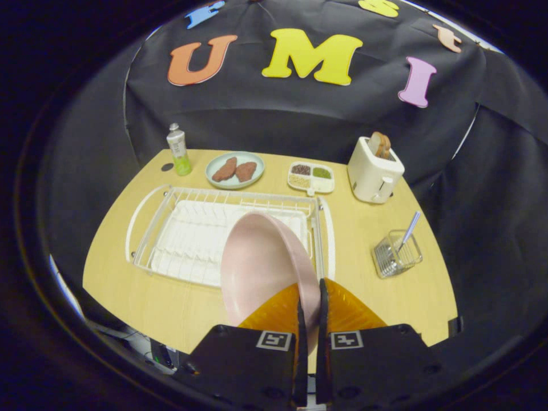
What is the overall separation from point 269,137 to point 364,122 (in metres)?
0.419

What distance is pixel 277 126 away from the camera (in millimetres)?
713

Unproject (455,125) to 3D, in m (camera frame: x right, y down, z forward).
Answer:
(0.864, -0.498, 0.479)

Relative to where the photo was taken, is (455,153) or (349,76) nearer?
(349,76)

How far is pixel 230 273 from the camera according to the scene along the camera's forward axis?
0.243 metres

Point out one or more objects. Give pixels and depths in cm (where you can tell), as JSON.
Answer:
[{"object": "white wire dish rack", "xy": [196, 240]}, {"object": "pale pink round plate", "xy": [255, 268], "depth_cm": 23.1}, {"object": "wooden table", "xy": [132, 291]}, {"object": "boxy toaster", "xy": [373, 170], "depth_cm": 46.3}, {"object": "small wire basket", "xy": [395, 257]}]

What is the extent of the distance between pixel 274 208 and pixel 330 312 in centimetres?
43.2

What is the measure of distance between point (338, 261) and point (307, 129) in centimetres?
60.6

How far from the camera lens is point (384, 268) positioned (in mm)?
348

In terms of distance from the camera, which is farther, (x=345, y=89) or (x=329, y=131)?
(x=329, y=131)

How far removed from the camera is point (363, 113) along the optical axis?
605 mm

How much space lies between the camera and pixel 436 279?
33.4 cm

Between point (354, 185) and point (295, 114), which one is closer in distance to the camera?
point (354, 185)

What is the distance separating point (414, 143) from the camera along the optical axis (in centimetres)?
64.6

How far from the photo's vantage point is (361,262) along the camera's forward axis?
0.409 metres

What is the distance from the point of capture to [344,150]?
0.755 meters

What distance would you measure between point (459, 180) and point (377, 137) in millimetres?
613

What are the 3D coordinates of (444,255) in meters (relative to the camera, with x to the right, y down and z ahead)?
(0.859, 0.302, 0.606)
